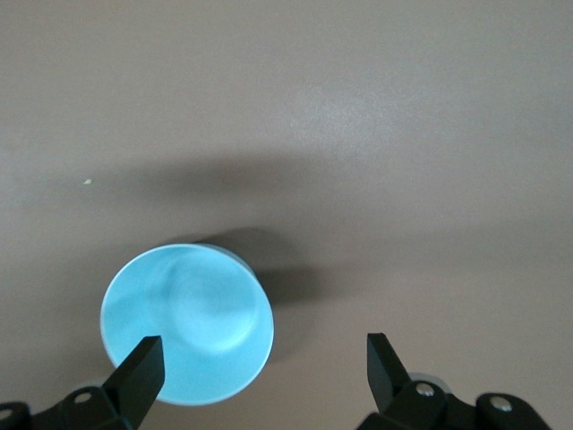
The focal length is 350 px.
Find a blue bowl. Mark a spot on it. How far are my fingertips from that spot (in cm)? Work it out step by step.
Where the fingertips would meet: pixel (265, 342), depth ≈ 16.4 cm
Blue bowl: pixel (195, 296), depth ≈ 28.4 cm
Forward = object depth - fingertip depth = 28.4 - 16.4 = 12.0 cm
Right of the fingertips ≈ -6.6 cm
Down from the fingertips ≈ 0.6 cm
Distance = sqrt(forward^2 + right^2 + down^2) = sqrt(12.0^2 + (-6.6)^2 + 0.6^2) = 13.7 cm
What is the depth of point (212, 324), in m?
0.287
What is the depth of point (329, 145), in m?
0.263
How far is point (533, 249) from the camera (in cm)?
27.5
